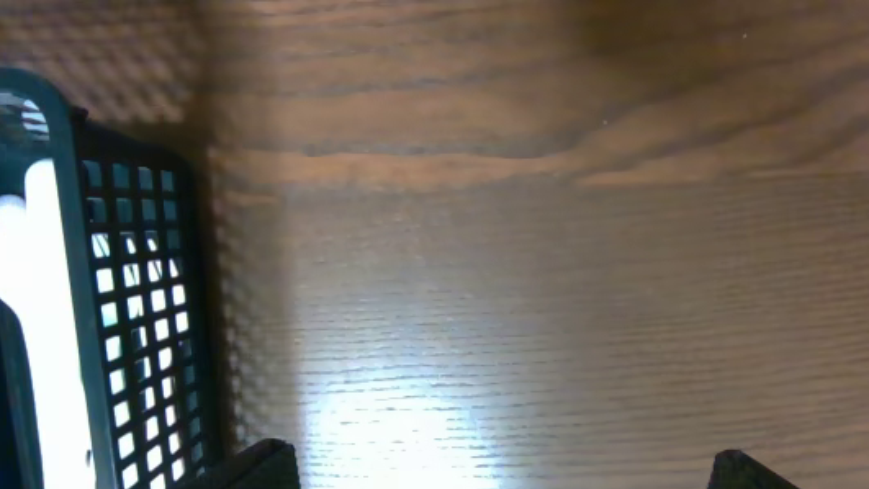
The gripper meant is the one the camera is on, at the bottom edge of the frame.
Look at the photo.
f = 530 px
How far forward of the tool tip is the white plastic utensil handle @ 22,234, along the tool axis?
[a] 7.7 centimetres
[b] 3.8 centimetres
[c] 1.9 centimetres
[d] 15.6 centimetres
[d]
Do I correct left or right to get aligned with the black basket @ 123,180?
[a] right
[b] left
[b]
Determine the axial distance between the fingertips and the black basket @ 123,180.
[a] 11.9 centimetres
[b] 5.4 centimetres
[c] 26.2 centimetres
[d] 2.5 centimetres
[a]
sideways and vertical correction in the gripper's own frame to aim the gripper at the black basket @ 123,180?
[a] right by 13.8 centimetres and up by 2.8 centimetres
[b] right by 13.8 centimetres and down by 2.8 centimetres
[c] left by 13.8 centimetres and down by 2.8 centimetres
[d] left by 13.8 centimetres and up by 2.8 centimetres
[d]
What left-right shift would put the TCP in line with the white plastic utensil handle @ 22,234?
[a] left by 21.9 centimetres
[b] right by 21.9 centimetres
[a]
